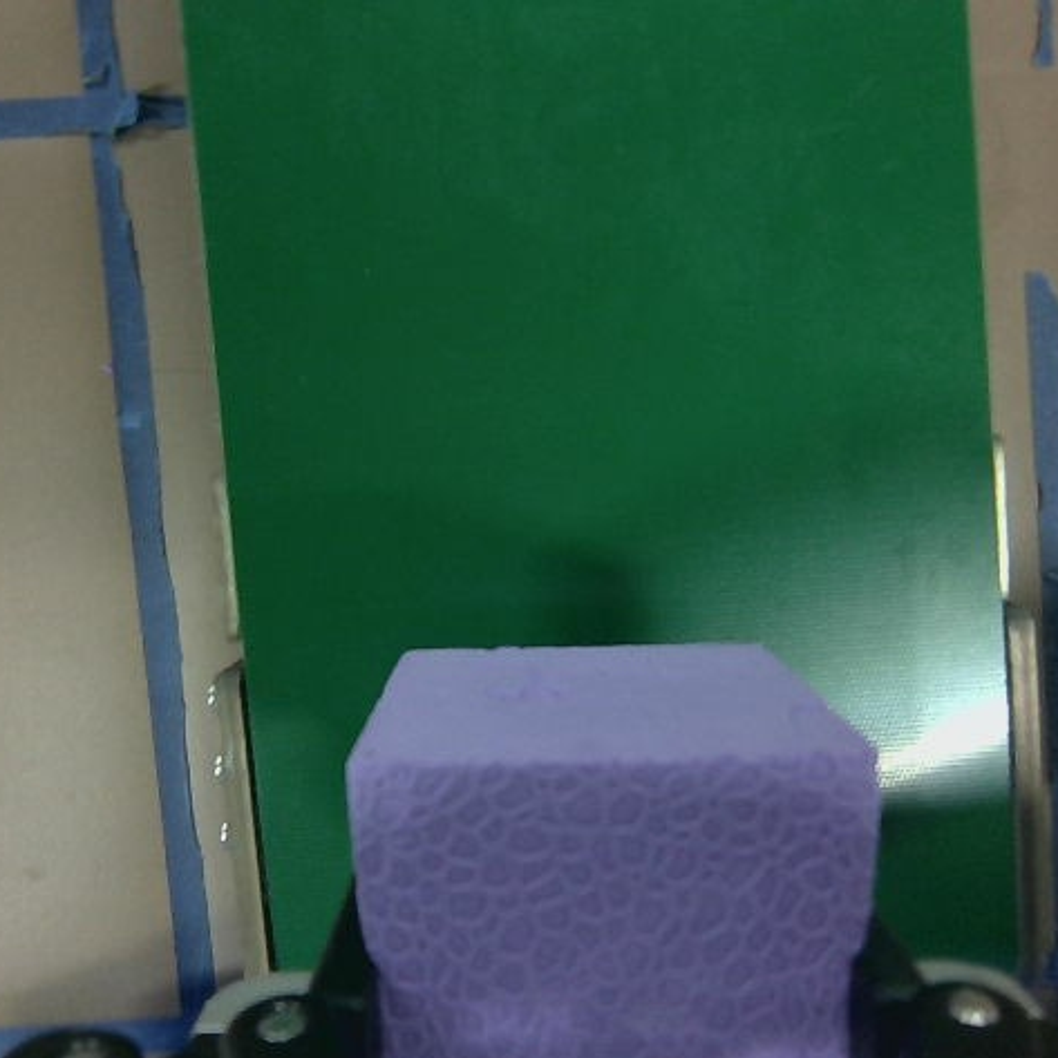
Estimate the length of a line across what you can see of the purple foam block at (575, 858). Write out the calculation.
True size ≈ 6.2 cm
Opposite edges: (354, 858), (875, 858)
Size in pixels = 875 − 354 = 521 px
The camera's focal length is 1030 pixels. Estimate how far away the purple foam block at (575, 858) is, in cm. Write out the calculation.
Distance from the camera = focal length × true size ÷ size in pixels = 1030 × 6.2 ÷ 521 = 12.3 cm
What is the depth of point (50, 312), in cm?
27.1
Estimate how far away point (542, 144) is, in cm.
19.4
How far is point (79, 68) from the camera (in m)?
0.266
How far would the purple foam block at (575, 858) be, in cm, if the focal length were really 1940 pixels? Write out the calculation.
Distance from the camera = focal length × true size ÷ size in pixels = 1940 × 6.2 ÷ 521 = 23.1 cm
